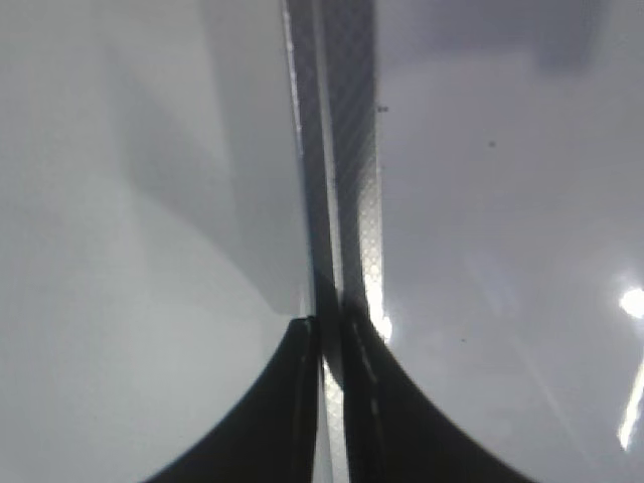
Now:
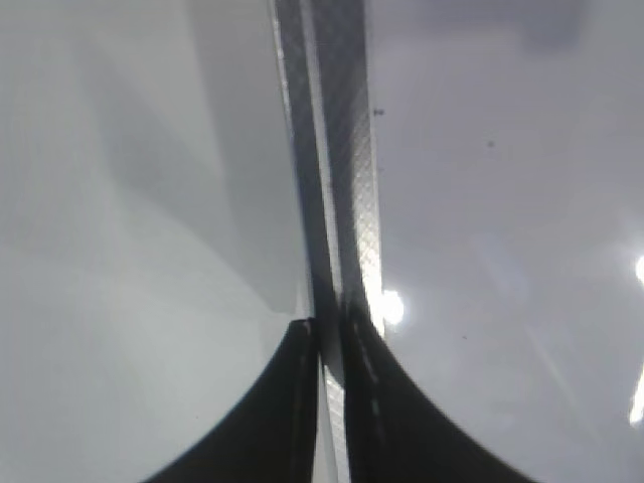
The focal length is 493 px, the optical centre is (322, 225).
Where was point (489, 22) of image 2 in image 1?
out of view
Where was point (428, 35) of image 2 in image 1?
out of view
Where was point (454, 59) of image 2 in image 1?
out of view
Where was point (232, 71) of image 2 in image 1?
out of view
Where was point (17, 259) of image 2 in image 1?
out of view
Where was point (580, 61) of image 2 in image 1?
out of view
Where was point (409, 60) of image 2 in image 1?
out of view
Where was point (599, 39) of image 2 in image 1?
out of view
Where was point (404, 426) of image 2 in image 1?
on the gripper
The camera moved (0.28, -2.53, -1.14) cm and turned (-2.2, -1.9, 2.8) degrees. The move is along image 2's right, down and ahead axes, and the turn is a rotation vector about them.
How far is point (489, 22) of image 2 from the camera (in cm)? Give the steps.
Match in image 1: out of view, so can't triangulate
Estimated depth ≈ 13.0 cm
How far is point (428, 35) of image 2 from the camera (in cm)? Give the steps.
Match in image 1: out of view, so can't triangulate
Estimated depth ≈ 13.0 cm
